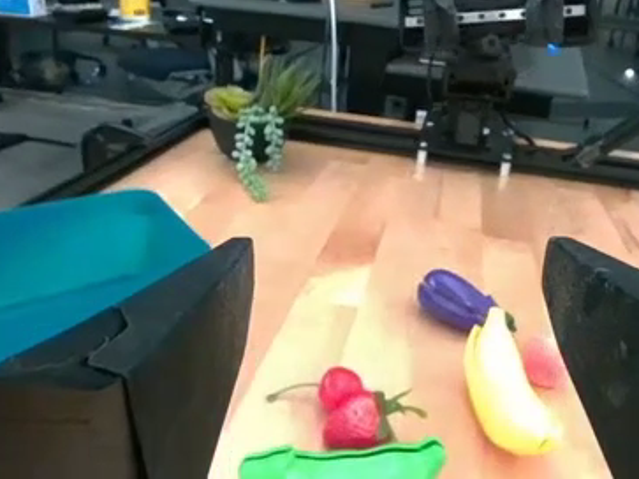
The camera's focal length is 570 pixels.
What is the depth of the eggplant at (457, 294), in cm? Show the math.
Actual size ≈ 3.3 cm
Opposite edges: (440, 320), (467, 280)
Size in pixels = √((467 − 440)² + (320 − 280)²) = 48 px
Distance from the camera = focal length × actual size / size in pixels = 570 × 3.3 / 48 = 39.2 cm
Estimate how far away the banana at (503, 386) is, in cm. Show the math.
Actual size ≈ 3.1 cm
Opposite edges: (473, 402), (525, 376)
Size in pixels = √((525 − 473)² + (402 − 376)²) = 58 px
Distance from the camera = focal length × actual size / size in pixels = 570 × 3.1 / 58 = 30.5 cm
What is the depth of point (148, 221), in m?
0.424
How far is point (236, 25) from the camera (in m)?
1.121
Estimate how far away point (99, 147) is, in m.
0.649
